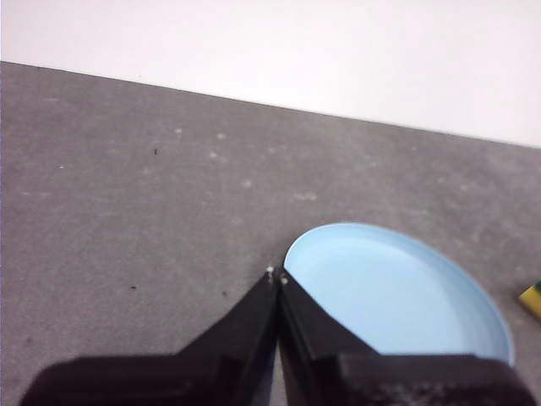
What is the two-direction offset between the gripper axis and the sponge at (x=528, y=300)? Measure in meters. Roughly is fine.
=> It's 0.26 m right and 0.16 m down in the gripper's frame.
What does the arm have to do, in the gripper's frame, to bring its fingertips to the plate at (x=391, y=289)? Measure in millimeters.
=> The hand-frame displacement from the fingertips to the plate at (x=391, y=289) is 110 mm right, 135 mm down and 201 mm forward.
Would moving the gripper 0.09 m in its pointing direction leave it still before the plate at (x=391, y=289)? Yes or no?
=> Yes.
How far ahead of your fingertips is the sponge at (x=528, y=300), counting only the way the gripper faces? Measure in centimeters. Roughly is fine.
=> 22 cm along the approach axis.
